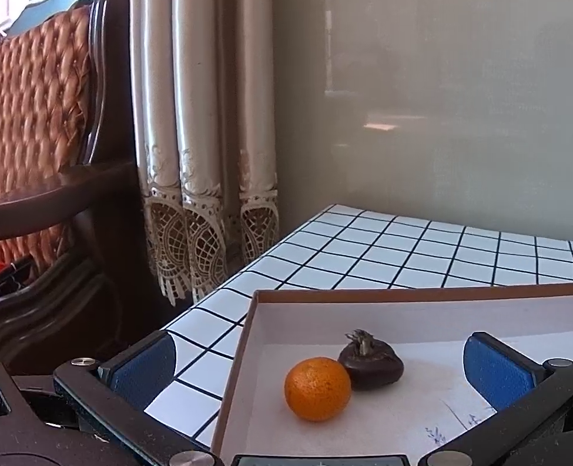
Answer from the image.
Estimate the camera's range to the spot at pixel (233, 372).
23.3 centimeters.
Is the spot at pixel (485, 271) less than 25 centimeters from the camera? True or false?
False.
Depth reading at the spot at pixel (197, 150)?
57.2 centimeters.
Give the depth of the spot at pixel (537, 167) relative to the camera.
50.2 centimeters.
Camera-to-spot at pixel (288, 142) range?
66.9 centimeters.
